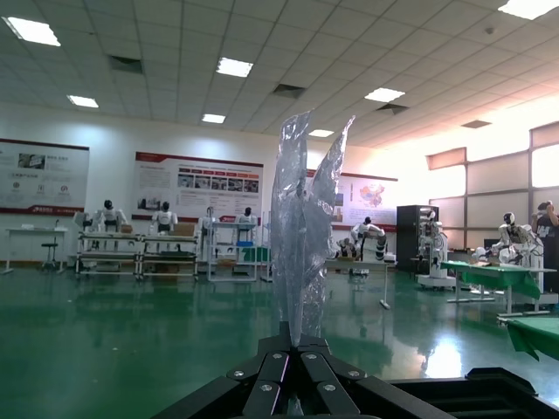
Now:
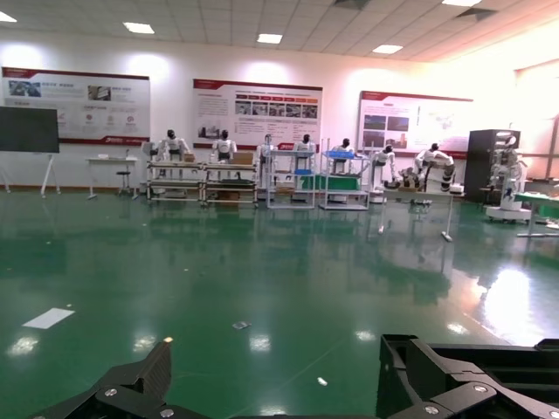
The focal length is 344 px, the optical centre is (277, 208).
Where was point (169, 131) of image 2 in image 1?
[107, 201]
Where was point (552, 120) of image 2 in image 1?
[462, 197]
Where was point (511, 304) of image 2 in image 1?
[448, 366]
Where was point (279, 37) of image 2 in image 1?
[223, 117]
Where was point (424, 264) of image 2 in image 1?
[367, 334]
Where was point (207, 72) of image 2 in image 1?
[150, 146]
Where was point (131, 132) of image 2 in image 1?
[63, 201]
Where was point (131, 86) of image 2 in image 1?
[68, 156]
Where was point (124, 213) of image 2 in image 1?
[46, 288]
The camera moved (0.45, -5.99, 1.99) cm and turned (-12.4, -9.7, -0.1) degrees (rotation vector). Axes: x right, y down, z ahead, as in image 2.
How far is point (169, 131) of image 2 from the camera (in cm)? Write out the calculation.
In image 1: (107, 201)
Lens distortion: small
Corrected for the turn = (107, 201) rotated by (12.4, 9.7, 0.1) degrees = (171, 128)
Shift in y = 128 - 131 = -3 px, too small to triangulate
Depth ≈ 727.4 cm
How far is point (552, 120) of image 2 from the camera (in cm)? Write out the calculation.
In image 1: (462, 197)
Lens distortion: small
Corrected for the turn = (462, 197) rotated by (12.4, 9.7, 0.1) degrees = (554, 115)
Shift in y = 115 - 120 = -5 px, too small to triangulate
Depth ≈ 708.2 cm
